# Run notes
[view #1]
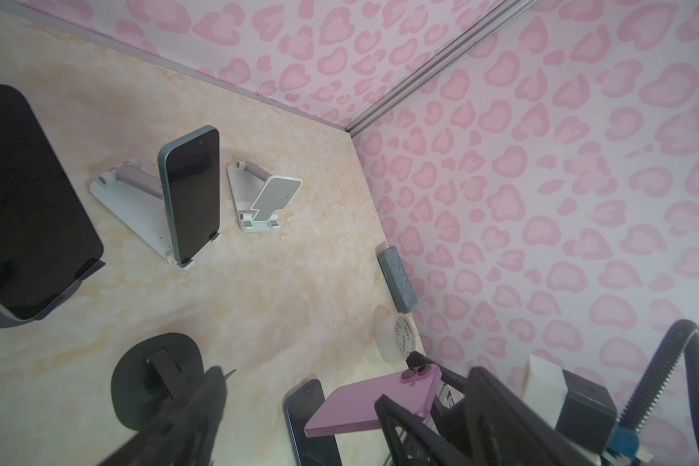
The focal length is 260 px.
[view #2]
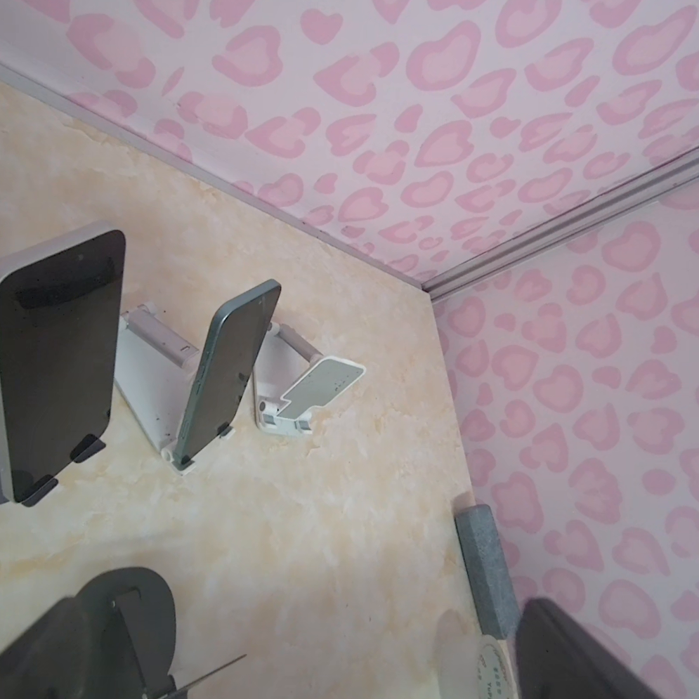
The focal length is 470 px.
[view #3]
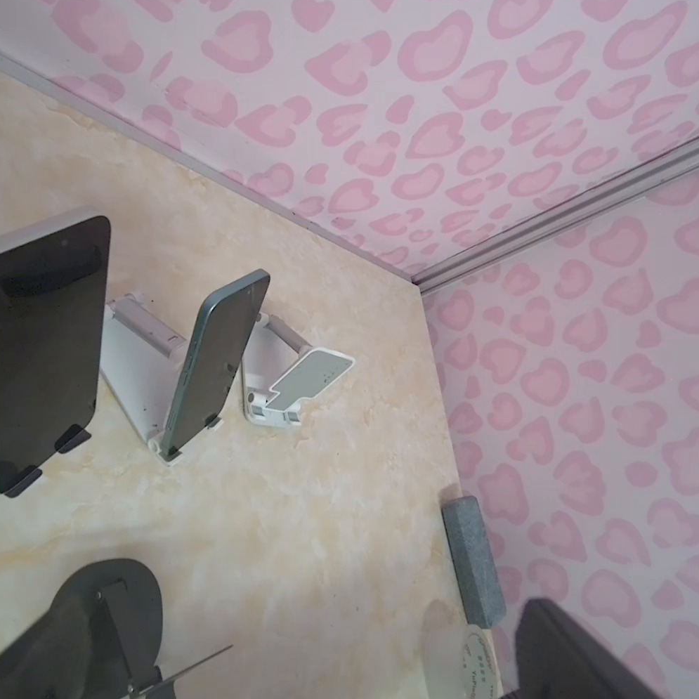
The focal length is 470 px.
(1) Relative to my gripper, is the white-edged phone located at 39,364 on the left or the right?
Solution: To center on the white-edged phone located at 39,364, the arm must translate left.
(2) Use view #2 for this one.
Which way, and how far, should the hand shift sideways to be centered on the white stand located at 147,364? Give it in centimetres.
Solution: To line the gripper up with the white stand located at 147,364, it needs to move 13.1 cm left.
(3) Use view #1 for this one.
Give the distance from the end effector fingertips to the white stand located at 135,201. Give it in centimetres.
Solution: Measured from the fingertips, the white stand located at 135,201 is 33.9 cm away.
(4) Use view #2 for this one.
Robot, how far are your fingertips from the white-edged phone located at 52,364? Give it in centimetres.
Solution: Distance from the fingertips to the white-edged phone located at 52,364: 18.0 cm.
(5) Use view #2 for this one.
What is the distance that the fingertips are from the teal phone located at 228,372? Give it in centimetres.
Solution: The straight-line distance between the gripper tips and the teal phone located at 228,372 is 25.9 cm.
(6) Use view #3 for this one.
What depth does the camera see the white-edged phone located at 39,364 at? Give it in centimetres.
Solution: Measured from the camera, the white-edged phone located at 39,364 is 22.5 cm away.
